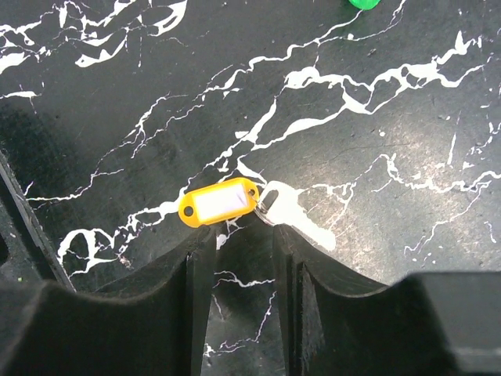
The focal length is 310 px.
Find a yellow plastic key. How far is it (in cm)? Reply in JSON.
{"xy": [230, 199], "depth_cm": 18.0}
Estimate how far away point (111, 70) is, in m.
0.19
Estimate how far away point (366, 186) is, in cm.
18.0
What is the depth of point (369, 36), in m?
0.18
